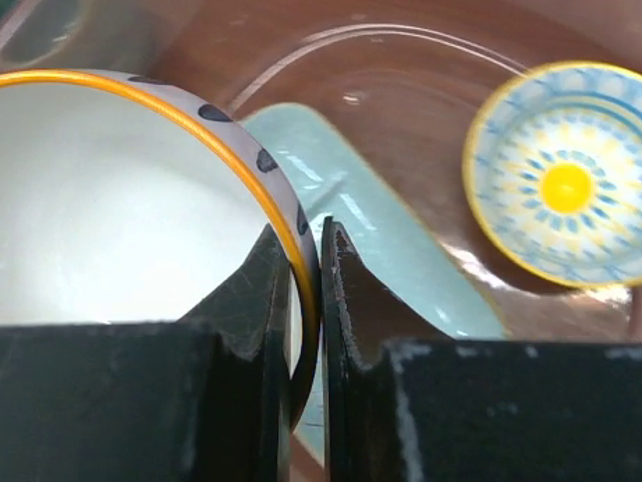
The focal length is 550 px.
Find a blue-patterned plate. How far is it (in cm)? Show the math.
Position in the image: (589, 167)
Endpoints: (584, 61), (597, 285)
Apparent span = sqrt((597 - 584)^2 + (285 - 61)^2) = 224 px
Physical span ≈ 12.3 cm
Depth = focal length * physical span / apparent span = 550 * 12.3 / 224 = 30.2 cm
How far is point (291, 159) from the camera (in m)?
0.366
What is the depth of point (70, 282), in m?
0.166
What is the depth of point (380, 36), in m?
0.394
